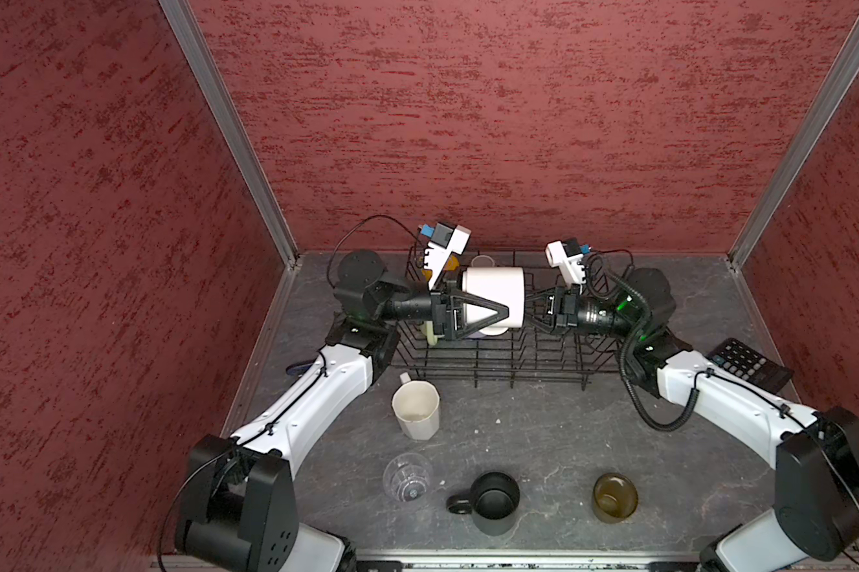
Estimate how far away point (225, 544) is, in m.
0.430
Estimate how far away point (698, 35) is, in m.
0.851
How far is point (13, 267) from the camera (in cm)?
54.6
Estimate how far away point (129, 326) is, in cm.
71.9
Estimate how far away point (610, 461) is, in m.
0.894
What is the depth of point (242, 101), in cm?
95.7
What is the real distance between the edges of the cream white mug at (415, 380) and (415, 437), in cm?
10.4
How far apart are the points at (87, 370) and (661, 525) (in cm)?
92.3
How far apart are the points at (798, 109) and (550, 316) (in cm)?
75.0
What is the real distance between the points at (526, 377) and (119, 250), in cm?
74.0
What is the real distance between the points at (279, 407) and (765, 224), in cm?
116.4
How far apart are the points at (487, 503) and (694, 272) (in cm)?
78.3
